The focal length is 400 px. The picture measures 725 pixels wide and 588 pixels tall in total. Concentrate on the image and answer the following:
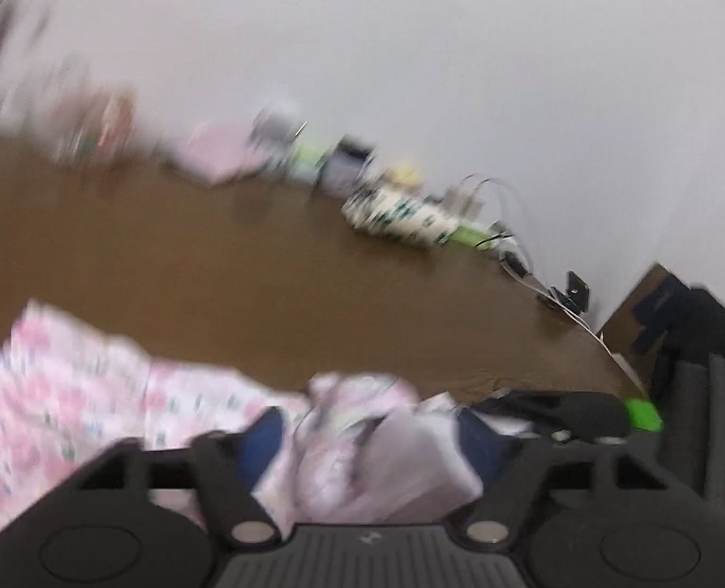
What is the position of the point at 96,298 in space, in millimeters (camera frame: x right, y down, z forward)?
(-206, 0, 261)

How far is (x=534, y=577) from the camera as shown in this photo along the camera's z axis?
0.145 ft

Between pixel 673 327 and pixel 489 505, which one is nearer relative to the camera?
pixel 489 505

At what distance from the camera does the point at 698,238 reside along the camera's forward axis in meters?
0.96

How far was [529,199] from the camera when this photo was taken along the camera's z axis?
922mm

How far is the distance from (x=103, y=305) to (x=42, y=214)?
7.22 inches

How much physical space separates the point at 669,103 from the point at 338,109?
100.8 cm

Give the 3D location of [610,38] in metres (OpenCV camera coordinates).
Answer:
(0.614, -0.662, 0.708)

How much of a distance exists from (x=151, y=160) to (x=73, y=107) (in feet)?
0.55

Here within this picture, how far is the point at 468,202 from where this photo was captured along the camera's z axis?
777mm

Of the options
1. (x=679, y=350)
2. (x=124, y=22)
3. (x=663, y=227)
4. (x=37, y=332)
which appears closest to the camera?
(x=37, y=332)

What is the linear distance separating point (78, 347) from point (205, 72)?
0.61 metres

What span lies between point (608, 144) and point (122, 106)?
1110 mm

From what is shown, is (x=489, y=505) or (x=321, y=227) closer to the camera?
(x=489, y=505)

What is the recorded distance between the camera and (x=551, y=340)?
1.744 ft

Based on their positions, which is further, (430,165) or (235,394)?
(430,165)

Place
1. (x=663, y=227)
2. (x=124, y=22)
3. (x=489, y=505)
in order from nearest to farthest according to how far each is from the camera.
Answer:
(x=489, y=505), (x=124, y=22), (x=663, y=227)

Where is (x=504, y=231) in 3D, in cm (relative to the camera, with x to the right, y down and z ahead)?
(30.6, -13.9, 82.0)

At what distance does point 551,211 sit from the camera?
95.8cm

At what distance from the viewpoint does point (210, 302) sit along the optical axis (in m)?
0.32

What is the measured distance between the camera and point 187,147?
0.57m

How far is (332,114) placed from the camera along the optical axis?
70.9 centimetres

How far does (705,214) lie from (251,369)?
1.42 meters
